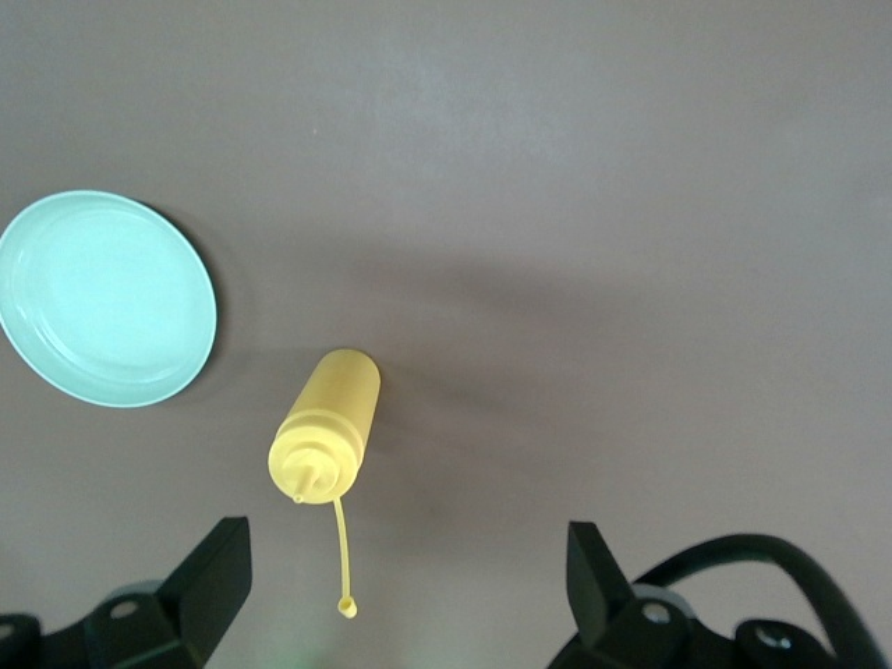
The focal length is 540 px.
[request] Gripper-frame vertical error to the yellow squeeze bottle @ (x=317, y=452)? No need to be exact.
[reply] Move 4 centimeters down.
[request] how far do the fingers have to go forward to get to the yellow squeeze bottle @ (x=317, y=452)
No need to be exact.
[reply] Approximately 19 centimeters.
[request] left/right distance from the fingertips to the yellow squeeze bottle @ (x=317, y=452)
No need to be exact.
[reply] Approximately 8 centimeters left.
